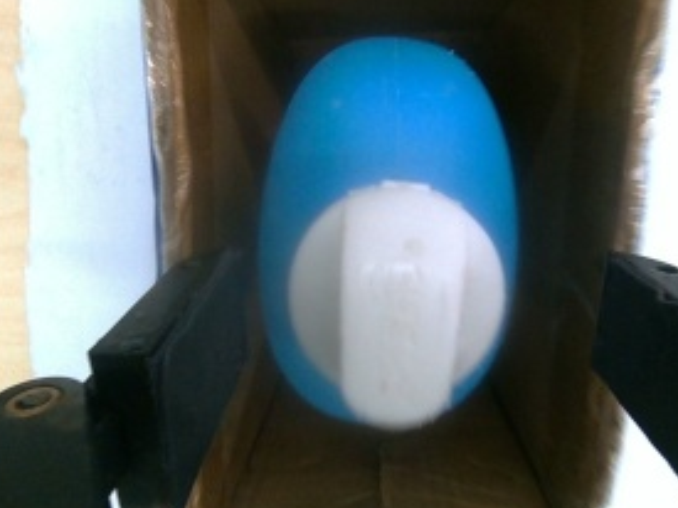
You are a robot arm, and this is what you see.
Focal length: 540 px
Prompt: Please report the distance between the lens and the white cap at (398, 309). A rough figure will do.
Response: About 3 inches

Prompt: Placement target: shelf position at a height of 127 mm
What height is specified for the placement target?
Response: The specified height is 127 mm.

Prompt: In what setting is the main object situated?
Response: It is inside an open brown cardboard box.

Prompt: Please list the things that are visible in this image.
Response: Blue bottle with white cap, cardboard box, black gripper fingers

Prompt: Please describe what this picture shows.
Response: The picture shows a rounded blue container with a white cap inside an open cardboard box, with black gripper fingers on either side.

